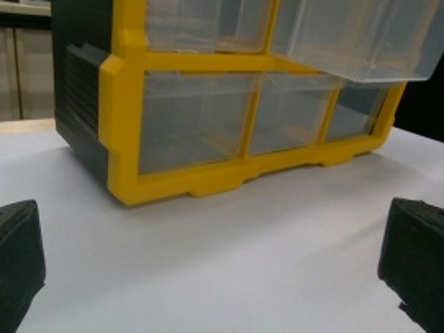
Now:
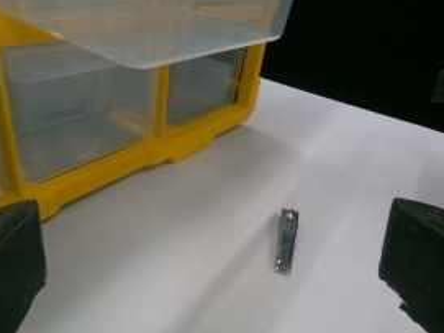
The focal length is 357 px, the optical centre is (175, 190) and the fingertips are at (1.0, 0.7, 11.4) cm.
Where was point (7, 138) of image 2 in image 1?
[248, 123]
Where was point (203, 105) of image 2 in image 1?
[346, 132]
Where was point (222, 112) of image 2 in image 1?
[360, 138]
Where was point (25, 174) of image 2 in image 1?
[246, 149]
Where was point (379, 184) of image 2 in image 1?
out of view
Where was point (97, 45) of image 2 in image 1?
[329, 69]
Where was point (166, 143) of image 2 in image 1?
[323, 150]
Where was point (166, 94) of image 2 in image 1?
[330, 117]
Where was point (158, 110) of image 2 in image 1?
[322, 127]
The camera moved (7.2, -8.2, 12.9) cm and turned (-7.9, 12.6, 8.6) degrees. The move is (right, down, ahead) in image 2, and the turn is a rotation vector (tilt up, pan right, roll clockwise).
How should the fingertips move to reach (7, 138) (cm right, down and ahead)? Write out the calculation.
Match in image 1: (248, 123)
Lens distortion: small
Without the rotation = (248, 123) rotated by (7.9, -12.6, -8.6) degrees = (155, 67)
Disparity in x = 155 - 7 = 148 px
Pixels from centre = 155 - 175 = -20 px
Depth = (focal length · move right - pixels from centre · move ahead) / disparity = (357 · 7.2 - (-20) · 12.9) / 148 = (2570.4 - (-258)) / 148 = 2828.4 / 148 = 19.1 cm
Right of the camera = (x - centre x) · depth / focal length = (7 - 175) · 19.1 / 357 = -9.0 cm
Down from the camera = (y - centre y) · depth / focal length = (138 - 190) · 19.1 / 357 = -2.8 cm
Offset = (right, down, depth) - fingertips = (-9.0, -2.8, 19.1) - (1.0, 0.7, 11.4) = (-10.0, -3.5, 7.7) cm
Between the fingers? no
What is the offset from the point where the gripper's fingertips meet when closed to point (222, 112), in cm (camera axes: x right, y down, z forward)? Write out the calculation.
Match in image 1: (360, 138)
Lens distortion: small
Without the rotation = (360, 138) rotated by (7.9, -12.6, -8.6) degrees = (261, 72)
Disparity in y = 72 - 112 = -40 px
Pixels from centre = 72 - 190 = -118 px
Depth = (focal length · move down - pixels from centre · move ahead) / disparity = (357 · (-8.2) - (-118) · 12.9) / (-40) = (-2927.4 - (-1522.2)) / (-40) = -1405.2 / (-40) = 35.1 cm
Right of the camera = (x - centre x) · depth / focal length = (222 - 175) · 35.1 / 357 = 4.6 cm
Down from the camera = (y - centre y) · depth / focal length = (112 - 190) · 35.1 / 357 = -7.7 cm
Offset = (right, down, depth) - fingertips = (4.6, -7.7, 35.1) - (1.0, 0.7, 11.4) = (3.6, -8.4, 23.7) cm
Between the fingers? no
